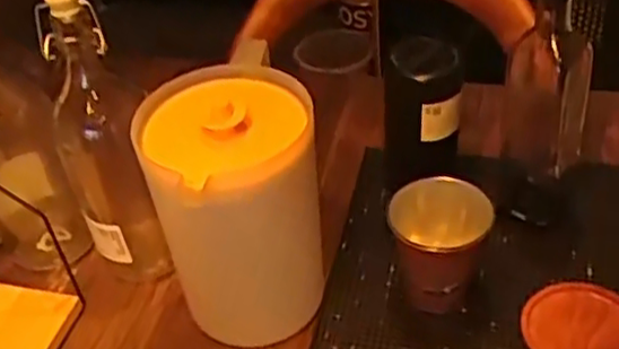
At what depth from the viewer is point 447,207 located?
2.271 feet

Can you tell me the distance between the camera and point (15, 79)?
26.82 inches

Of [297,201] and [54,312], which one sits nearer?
[297,201]

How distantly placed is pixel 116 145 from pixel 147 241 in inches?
4.77

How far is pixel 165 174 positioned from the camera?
1.778ft

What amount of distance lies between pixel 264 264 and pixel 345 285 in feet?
0.437

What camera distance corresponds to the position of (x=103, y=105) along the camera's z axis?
2.101ft

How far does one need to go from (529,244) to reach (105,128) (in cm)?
39.8

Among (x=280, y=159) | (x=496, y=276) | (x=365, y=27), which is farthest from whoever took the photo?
(x=365, y=27)

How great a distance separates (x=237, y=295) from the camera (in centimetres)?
63.1

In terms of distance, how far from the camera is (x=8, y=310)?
0.698 metres

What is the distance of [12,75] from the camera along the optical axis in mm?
680

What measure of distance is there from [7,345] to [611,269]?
0.547 meters

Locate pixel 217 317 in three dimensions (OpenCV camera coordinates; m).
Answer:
(-0.079, 0.122, 0.651)

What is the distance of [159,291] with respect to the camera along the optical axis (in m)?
0.728

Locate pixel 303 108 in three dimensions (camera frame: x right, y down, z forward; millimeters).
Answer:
(-5, -51, 591)

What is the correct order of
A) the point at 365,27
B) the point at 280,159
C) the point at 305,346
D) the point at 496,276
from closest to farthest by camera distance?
the point at 280,159
the point at 305,346
the point at 496,276
the point at 365,27

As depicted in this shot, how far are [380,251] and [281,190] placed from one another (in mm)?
205

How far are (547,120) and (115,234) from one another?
0.509m

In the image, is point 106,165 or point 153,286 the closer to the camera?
point 106,165

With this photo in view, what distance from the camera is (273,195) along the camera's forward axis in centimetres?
56.7

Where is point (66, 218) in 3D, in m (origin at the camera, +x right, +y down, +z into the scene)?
(-0.246, 0.045, 0.775)

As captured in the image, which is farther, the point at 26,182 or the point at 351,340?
the point at 26,182
